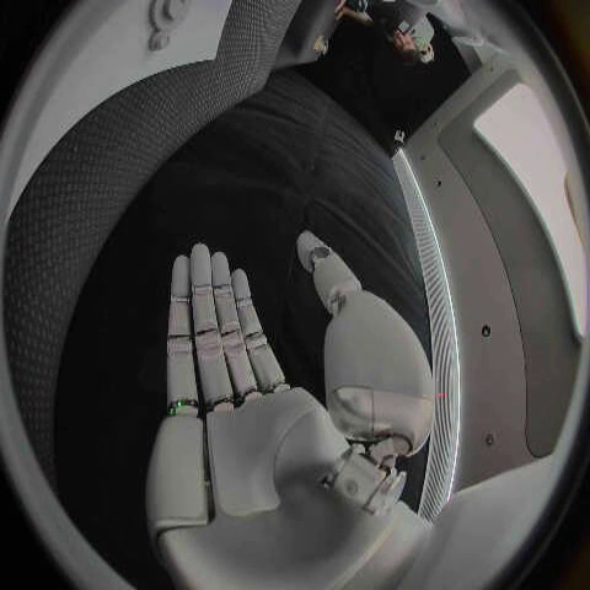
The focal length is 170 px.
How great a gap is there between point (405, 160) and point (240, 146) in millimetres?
2985

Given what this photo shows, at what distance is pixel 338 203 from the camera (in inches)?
41.59

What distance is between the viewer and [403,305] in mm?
1186

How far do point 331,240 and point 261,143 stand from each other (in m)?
0.656

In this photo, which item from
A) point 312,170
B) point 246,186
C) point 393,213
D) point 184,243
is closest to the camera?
point 184,243

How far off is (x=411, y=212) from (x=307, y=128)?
5.437ft

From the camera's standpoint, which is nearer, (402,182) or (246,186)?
(246,186)

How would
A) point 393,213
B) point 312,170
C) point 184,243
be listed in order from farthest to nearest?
point 393,213 > point 312,170 > point 184,243

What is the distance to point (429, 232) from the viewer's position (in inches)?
70.13

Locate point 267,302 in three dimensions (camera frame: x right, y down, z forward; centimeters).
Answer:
(-8.8, 2.5, 63.8)

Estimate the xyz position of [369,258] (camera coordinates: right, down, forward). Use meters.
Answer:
(0.555, -0.203, 1.074)

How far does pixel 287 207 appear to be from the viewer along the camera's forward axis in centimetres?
81.7

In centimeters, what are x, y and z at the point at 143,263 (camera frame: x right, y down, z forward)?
(-45.0, -7.6, 38.6)

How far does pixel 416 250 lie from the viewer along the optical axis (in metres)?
1.633

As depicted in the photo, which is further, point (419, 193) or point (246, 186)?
point (419, 193)

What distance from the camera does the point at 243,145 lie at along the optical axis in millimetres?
792

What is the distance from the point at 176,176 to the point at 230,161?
0.284m

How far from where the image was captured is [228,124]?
783mm

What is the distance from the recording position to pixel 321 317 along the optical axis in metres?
0.732

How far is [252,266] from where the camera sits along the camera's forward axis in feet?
2.118

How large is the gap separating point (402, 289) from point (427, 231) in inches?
49.96

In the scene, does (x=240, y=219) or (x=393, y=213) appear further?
(x=393, y=213)

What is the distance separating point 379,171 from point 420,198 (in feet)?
3.167
